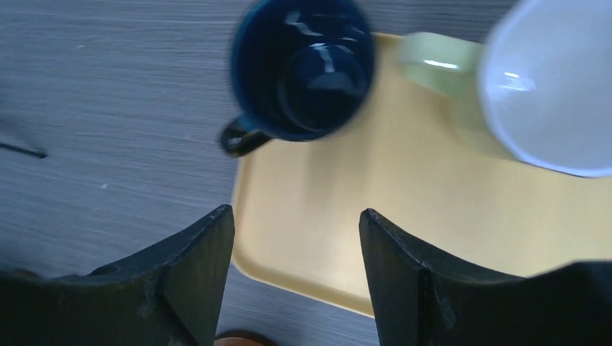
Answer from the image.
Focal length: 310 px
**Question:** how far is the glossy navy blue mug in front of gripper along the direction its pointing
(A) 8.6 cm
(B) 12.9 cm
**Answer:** B

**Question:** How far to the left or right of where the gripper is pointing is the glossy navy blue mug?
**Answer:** 0.4 cm right

